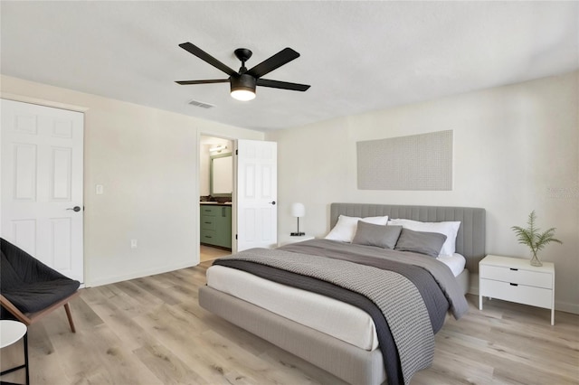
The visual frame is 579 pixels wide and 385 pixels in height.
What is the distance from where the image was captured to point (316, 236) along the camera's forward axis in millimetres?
4832

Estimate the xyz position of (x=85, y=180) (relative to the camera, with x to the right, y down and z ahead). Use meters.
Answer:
(-2.49, -0.15, 3.45)

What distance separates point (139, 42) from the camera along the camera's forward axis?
2266mm

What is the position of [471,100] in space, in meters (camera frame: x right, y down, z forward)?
(2.16, -1.09, 3.34)

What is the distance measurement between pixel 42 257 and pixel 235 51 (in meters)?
3.07

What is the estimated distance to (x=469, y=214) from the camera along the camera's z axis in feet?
10.8

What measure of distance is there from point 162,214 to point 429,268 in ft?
11.6

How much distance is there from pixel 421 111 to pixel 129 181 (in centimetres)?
400

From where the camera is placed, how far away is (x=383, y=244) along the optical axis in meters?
3.22

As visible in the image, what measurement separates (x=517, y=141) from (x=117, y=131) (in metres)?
4.78

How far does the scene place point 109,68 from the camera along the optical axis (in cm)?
273

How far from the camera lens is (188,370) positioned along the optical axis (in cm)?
189

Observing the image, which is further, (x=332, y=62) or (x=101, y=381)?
(x=332, y=62)

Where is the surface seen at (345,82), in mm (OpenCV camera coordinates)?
(608, -1202, 3086)

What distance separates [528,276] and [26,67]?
5158 millimetres

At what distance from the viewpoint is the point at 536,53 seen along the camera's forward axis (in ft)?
8.01

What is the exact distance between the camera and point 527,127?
9.89ft

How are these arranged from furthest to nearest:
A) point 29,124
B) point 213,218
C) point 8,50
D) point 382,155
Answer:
point 213,218 → point 382,155 → point 29,124 → point 8,50

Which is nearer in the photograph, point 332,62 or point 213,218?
point 332,62

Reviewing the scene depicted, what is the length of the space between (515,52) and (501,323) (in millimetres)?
2407

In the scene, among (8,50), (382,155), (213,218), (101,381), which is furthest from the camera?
(213,218)

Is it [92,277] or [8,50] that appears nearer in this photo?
[8,50]

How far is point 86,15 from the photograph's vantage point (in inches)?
76.5
